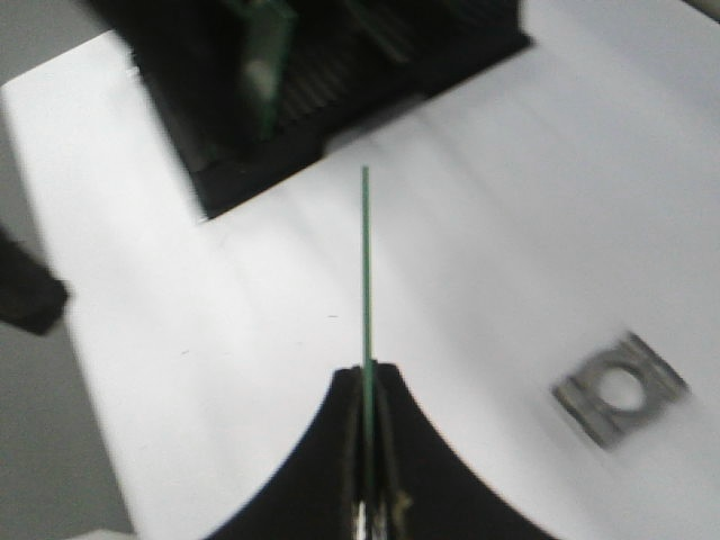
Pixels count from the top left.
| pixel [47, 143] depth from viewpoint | 0.450m |
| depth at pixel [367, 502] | 0.101m |
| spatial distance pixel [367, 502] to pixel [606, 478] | 0.214m |
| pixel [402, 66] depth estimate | 0.387m |
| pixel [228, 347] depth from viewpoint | 0.334m |
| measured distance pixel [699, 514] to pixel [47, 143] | 0.496m |
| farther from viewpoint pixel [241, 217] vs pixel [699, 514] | pixel [241, 217] |
